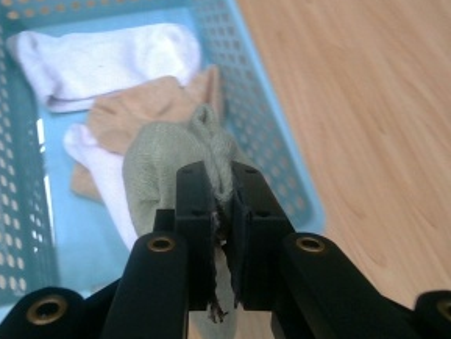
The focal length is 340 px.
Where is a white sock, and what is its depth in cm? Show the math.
Pixel: (80, 66)
Edge pixels: (24, 72), (200, 62)
Size in the image = sqrt((200 - 24)^2 + (72 - 62)^2) = 176 px
True size ≈ 16.5 cm
Distance from the camera = focal length * true size / size in the image = 340 * 16.5 / 176 = 31.9 cm
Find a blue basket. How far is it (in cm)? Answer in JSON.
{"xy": [42, 241], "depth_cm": 27.0}
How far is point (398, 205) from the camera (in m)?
0.307
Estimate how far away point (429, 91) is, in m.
0.361
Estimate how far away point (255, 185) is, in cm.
9.3
